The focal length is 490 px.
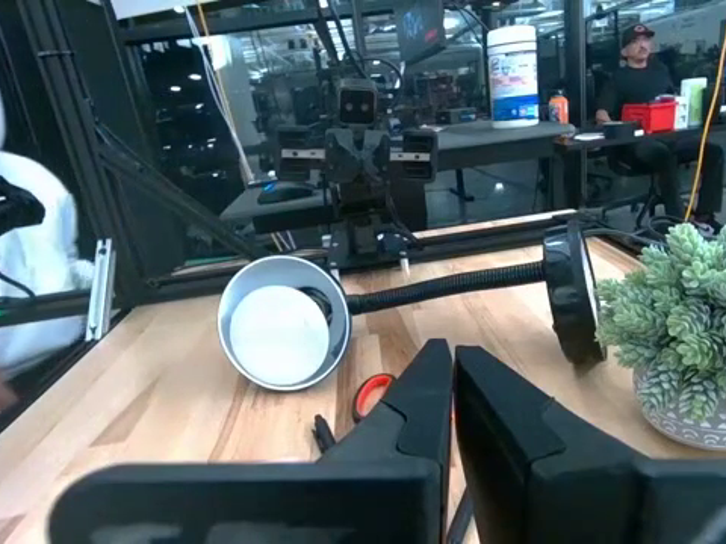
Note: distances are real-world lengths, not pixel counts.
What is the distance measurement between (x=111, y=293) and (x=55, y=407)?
239 millimetres

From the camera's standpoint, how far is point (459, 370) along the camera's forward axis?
88mm

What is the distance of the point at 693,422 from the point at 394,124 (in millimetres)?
465

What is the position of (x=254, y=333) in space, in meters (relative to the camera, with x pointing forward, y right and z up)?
(0.467, -0.099, -0.057)

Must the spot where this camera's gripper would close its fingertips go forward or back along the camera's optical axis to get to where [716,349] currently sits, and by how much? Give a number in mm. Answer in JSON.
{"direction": "forward", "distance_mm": 142}

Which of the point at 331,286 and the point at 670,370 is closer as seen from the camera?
the point at 670,370

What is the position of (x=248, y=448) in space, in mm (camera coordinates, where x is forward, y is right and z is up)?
(396, -89, -139)

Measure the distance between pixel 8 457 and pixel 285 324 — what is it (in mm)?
254

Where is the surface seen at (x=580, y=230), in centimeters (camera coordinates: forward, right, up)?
(39.1, 18.0, 3.4)

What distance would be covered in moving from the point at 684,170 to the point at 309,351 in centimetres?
275.5

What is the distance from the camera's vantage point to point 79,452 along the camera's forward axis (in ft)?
1.418

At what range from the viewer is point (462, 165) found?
100.9 cm

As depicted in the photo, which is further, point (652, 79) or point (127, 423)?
point (652, 79)

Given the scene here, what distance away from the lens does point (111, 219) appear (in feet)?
2.369

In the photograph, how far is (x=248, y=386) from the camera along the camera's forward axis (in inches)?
19.28

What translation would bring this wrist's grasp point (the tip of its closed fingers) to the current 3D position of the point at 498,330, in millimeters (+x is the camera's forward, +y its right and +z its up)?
(404, 123, -43)

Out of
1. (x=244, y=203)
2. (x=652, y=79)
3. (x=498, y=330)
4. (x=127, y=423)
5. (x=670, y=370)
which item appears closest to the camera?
(x=670, y=370)

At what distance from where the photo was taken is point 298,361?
46.0cm

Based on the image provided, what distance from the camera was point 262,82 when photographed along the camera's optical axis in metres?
3.586

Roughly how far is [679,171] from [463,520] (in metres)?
2.805

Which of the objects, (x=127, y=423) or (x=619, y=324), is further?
(x=127, y=423)

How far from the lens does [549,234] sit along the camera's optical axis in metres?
0.404

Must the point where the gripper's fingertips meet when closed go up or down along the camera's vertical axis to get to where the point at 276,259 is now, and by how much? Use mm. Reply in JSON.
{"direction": "up", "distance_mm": 31}

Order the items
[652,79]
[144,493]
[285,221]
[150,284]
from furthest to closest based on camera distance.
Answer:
[652,79] → [285,221] → [150,284] → [144,493]

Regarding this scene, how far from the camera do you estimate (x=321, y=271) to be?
454 mm

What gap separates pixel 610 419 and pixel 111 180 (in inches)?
26.94

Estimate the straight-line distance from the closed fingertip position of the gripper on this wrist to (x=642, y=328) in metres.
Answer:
0.232
